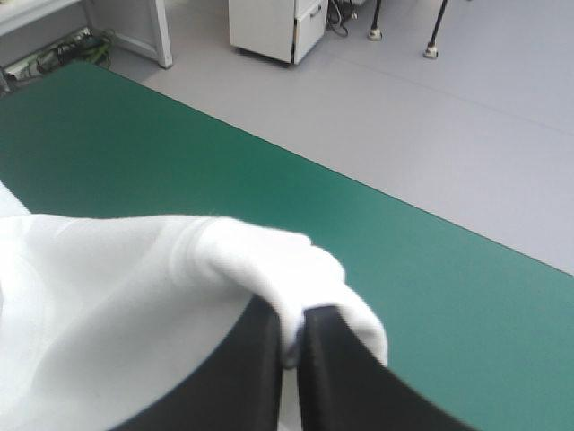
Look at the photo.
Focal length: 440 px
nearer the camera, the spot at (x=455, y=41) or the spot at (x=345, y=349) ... the spot at (x=345, y=349)
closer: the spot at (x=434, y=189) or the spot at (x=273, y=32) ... the spot at (x=434, y=189)
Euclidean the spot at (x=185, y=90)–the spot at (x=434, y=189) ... 1.38 meters
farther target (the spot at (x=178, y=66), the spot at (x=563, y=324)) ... the spot at (x=178, y=66)
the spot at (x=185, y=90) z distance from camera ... 2.39 meters
